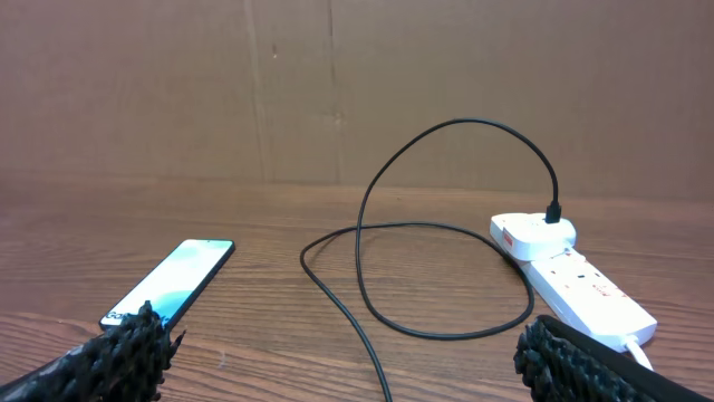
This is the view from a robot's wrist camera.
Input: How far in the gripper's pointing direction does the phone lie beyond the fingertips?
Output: 25.0 cm
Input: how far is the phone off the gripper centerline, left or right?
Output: left by 20.3 cm
